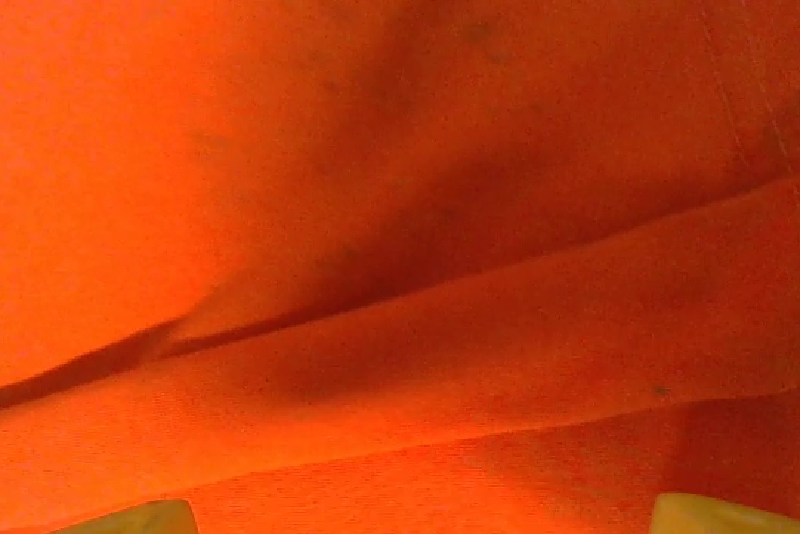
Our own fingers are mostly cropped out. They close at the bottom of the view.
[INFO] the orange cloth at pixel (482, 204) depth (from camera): 115 mm.
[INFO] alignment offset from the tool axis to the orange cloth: 12 mm right and 41 mm up.
